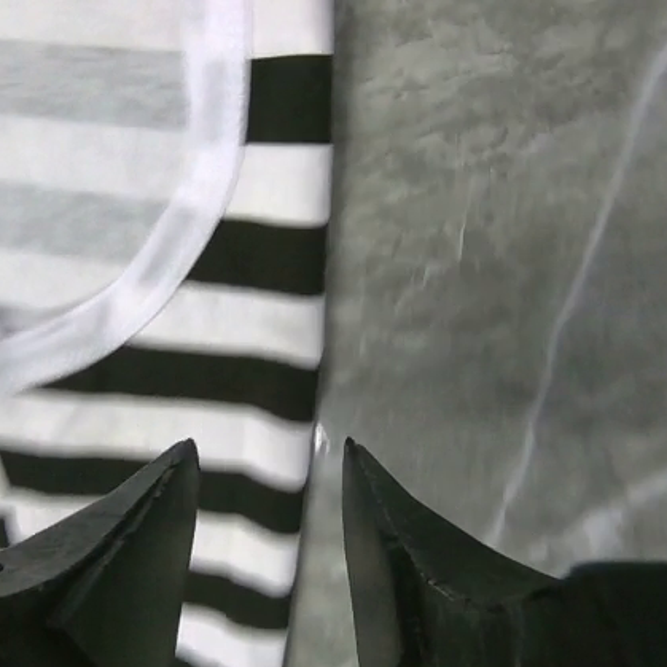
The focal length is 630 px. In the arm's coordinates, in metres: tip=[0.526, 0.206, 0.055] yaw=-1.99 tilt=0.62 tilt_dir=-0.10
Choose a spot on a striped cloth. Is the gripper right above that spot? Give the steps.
Striped cloth: pixel (31, 136)
Spot straight below the gripper: (302, 404)
Gap right in the picture ≈ -0.079 m
Gap up in the picture ≈ 0.076 m
Picture right, in the arm's axes = (cos(yaw), sin(yaw)) = (cos(-1.99), sin(-1.99)) = (-0.407, -0.913)
Picture up, in the arm's axes = (-sin(yaw), cos(yaw)) = (0.913, -0.407)
Move = gap right × picture right + gap up × picture up = -0.079 × (-0.407, -0.913) + 0.076 × (0.913, -0.407) = (0.102, 0.041) m
New position = tip + move = (0.526, 0.206) + (0.102, 0.041) = (0.628, 0.247) m
Distance to move = √(0.102² + 0.041²) = 0.110 m
Lined up (within 0.02 m)? 0.110 ≥ 0.02, so no
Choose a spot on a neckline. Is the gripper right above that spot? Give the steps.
Neckline: pixel (19, 351)
Spot straight below the gripper: (302, 404)
Gap right in the picture ≈ -0.093 m
Gap up in the picture ≈ 0.011 m
Picture right, in the arm's axes = (cos(yaw), sin(yaw)) = (cos(-1.99), sin(-1.99)) = (-0.407, -0.913)
Picture up, in the arm's axes = (-sin(yaw), cos(yaw)) = (0.913, -0.407)
Move = gap right × picture right + gap up × picture up = -0.093 × (-0.407, -0.913) + 0.011 × (0.913, -0.407) = (0.048, 0.080) m
New position = tip + move = (0.526, 0.206) + (0.048, 0.080) = (0.574, 0.286) m
Distance to move = √(0.048² + 0.080²) = 0.093 m
Lined up (within 0.02 m)? 0.093 ≥ 0.02, so no
